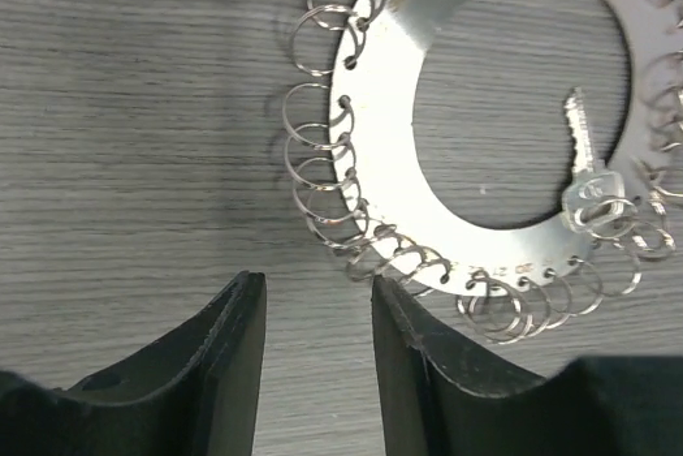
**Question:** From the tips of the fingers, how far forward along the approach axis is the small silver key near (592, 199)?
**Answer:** 5 cm from the fingertips.

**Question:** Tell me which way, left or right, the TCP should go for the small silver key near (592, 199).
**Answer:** Right for the small silver key near (592, 199).

